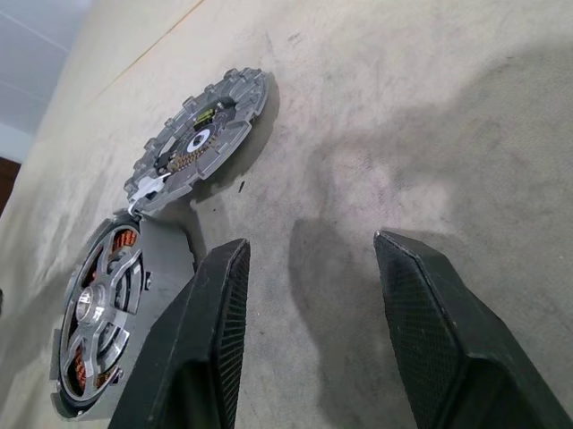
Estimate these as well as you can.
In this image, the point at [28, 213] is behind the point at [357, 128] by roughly 32 centimeters.
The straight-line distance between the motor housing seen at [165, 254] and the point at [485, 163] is 13 centimeters.
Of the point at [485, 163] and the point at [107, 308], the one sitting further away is the point at [107, 308].
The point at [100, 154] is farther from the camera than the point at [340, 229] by 19 centimeters.
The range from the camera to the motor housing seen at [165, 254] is 16 centimeters.
